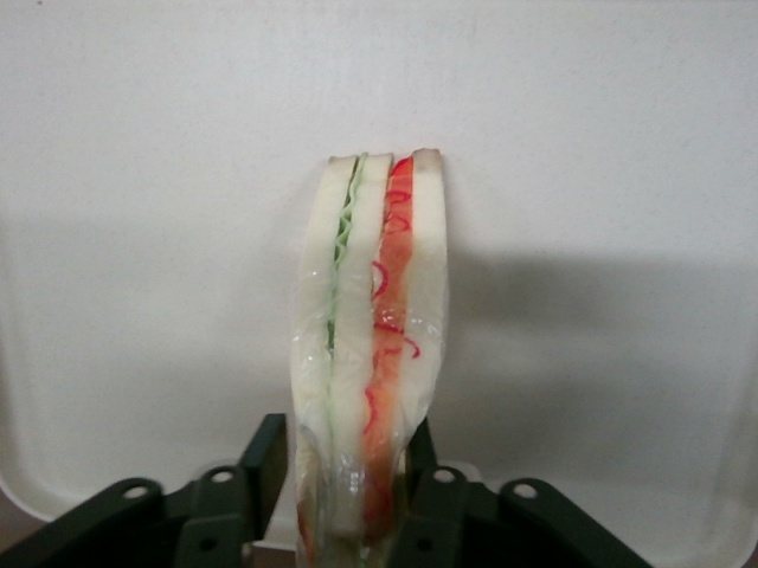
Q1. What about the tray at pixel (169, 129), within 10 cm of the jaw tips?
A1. Nope.

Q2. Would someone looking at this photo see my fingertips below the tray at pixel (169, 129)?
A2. Yep.

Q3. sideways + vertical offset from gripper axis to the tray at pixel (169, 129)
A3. Left 7.9 cm, then up 11.4 cm.

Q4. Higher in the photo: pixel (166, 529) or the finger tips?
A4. The finger tips.

